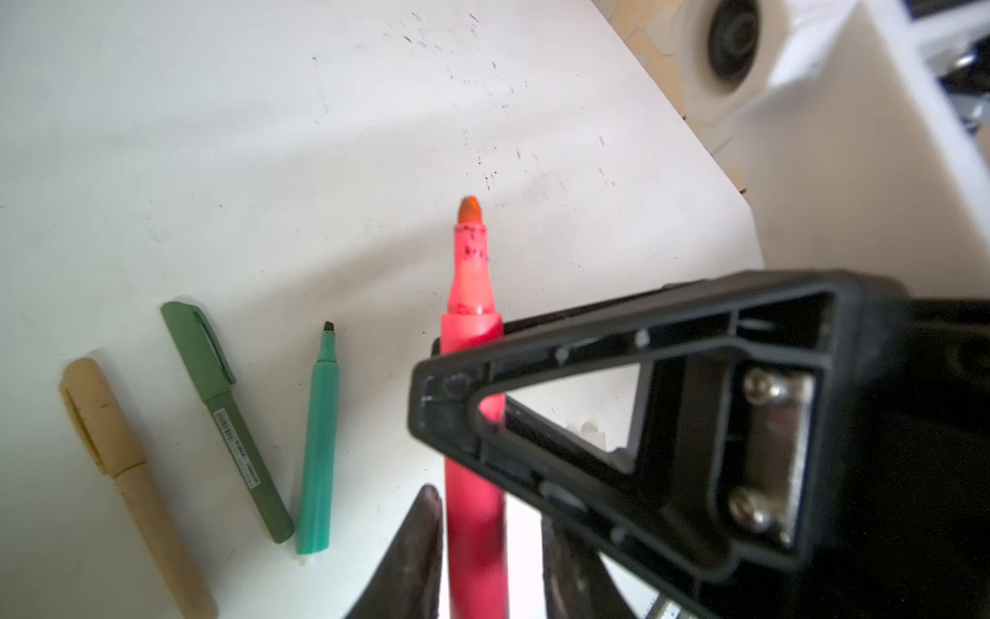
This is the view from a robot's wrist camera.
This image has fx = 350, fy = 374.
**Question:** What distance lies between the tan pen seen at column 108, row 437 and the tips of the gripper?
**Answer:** 19.5 cm

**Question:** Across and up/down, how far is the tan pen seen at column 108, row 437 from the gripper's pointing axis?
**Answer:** left by 18.3 cm / down by 3.7 cm

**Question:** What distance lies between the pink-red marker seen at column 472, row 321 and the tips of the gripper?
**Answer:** 5.0 cm

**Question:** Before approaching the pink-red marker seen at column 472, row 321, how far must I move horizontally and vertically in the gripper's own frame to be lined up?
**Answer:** left by 0.5 cm / up by 4.9 cm

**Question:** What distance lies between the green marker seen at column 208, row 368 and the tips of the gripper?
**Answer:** 18.0 cm

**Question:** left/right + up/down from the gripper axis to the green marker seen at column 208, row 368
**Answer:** left by 15.4 cm / down by 2.3 cm

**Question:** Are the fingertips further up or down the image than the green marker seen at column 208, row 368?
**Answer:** down

